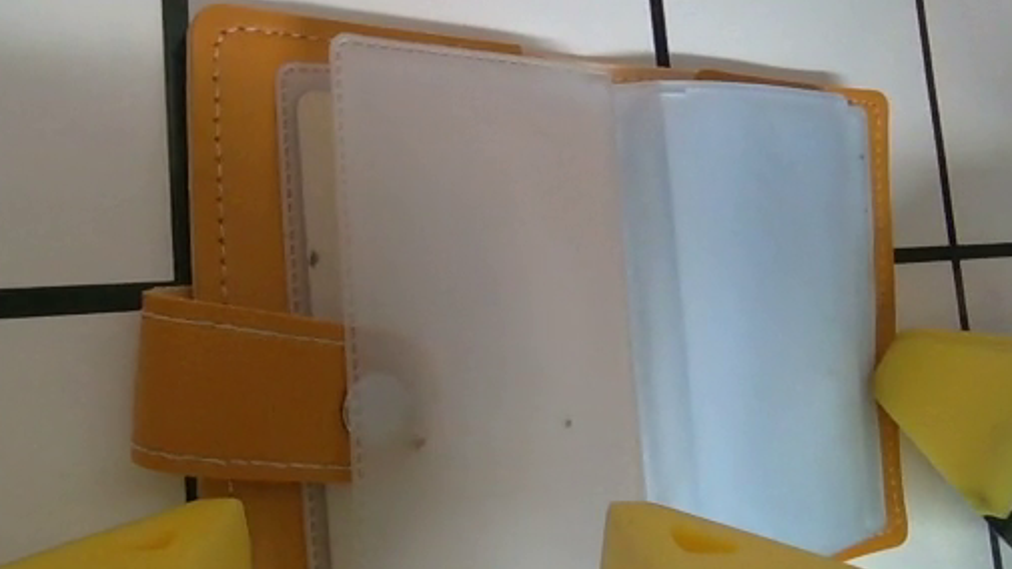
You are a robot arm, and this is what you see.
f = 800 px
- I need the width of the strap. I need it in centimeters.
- 2.7 cm
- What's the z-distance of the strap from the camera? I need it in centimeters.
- 10.2 cm
